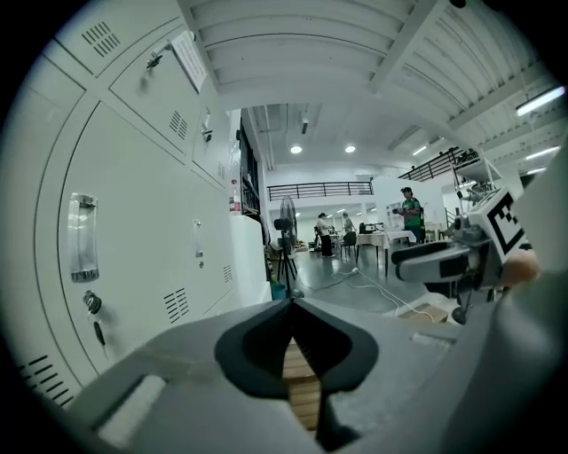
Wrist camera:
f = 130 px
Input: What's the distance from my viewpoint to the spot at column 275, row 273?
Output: 274.2 cm.
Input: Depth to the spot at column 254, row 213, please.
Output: Depth: 221.3 cm.
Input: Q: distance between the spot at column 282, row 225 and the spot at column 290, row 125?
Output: Best guess: 437.7 cm.
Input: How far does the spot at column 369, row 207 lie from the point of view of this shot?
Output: I'd say 507.4 cm.
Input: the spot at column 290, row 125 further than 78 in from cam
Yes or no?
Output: Yes
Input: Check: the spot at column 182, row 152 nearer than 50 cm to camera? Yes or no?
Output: Yes
